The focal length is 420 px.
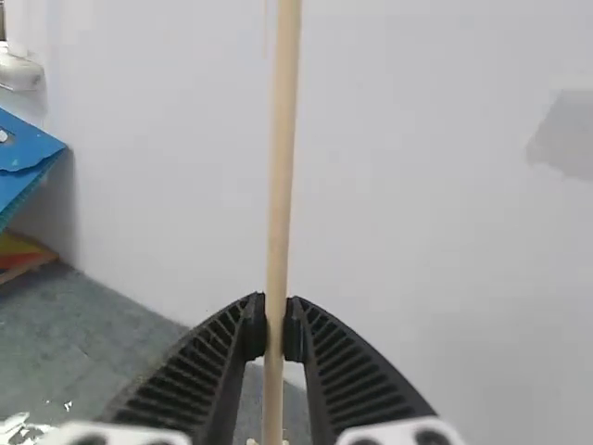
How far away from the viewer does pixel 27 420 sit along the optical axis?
0.401 metres

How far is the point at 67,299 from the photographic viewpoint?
53.8 cm

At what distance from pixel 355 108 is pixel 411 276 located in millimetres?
157

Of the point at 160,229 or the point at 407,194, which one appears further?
the point at 160,229

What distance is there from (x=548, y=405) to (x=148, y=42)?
478 mm

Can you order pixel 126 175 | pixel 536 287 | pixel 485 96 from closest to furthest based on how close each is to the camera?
pixel 485 96, pixel 536 287, pixel 126 175

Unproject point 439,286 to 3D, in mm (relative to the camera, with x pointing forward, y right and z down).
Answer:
(371, 130, 60)

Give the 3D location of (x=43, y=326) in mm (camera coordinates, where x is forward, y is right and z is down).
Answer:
(497, -292, 129)

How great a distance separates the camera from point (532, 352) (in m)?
0.359

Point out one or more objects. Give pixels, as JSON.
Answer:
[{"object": "single wooden chopstick", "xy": [282, 139]}]

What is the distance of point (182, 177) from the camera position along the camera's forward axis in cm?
43.7

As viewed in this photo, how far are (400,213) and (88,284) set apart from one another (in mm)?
432

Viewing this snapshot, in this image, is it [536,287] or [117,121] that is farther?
[117,121]

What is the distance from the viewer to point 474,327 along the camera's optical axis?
0.372 metres

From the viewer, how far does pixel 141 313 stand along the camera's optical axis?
1.774 feet

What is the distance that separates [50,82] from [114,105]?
3.23 inches

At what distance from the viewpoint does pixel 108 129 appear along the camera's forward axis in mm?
444

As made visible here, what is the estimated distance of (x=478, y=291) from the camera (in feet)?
1.173
